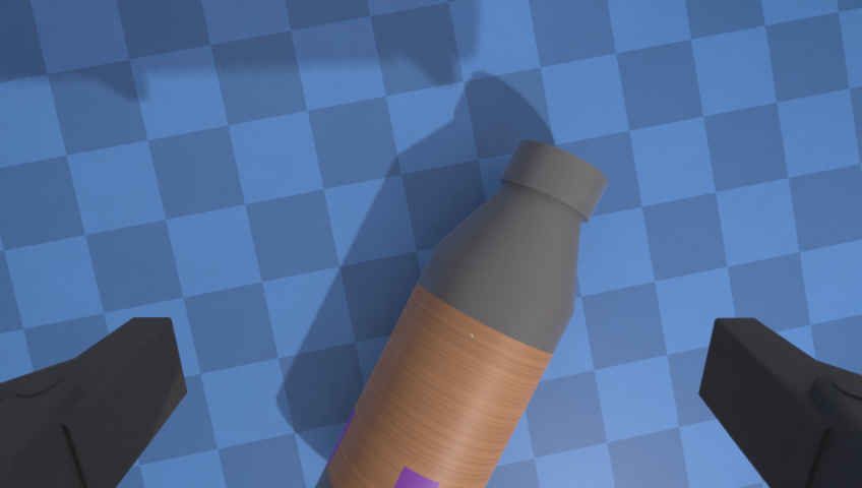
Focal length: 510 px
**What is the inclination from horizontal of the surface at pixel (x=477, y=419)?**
14 degrees

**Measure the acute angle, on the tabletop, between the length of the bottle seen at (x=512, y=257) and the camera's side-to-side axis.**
63 degrees

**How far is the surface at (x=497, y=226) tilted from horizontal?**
44 degrees

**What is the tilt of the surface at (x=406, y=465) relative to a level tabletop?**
14 degrees

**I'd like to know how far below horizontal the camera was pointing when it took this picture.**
86 degrees

